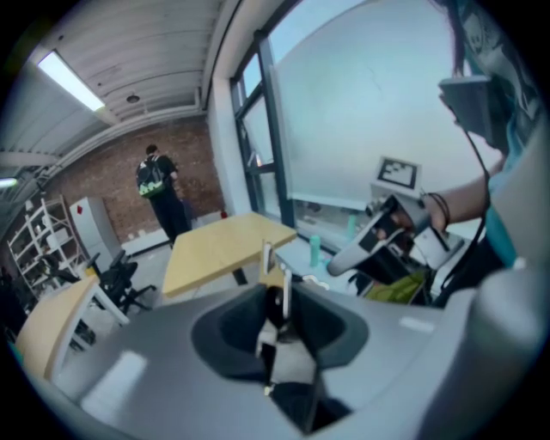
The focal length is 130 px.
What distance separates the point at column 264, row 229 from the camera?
70.7 centimetres.
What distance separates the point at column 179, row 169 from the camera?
227.0 centimetres.
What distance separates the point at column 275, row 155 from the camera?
110.3 centimetres.
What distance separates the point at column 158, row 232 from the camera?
225.5 centimetres.
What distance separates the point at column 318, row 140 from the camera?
82.0 centimetres.
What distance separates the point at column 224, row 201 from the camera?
298.9 centimetres.
